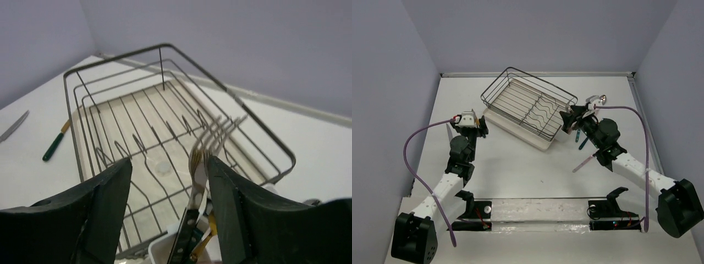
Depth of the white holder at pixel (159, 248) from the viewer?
About 212 millimeters.
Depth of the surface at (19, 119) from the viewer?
About 576 millimeters.
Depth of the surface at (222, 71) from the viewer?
About 608 millimeters.
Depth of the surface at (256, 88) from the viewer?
About 586 millimeters.
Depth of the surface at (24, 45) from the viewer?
About 641 millimeters.
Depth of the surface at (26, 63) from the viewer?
About 663 millimeters.
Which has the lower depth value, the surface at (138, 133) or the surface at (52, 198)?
The surface at (52, 198).
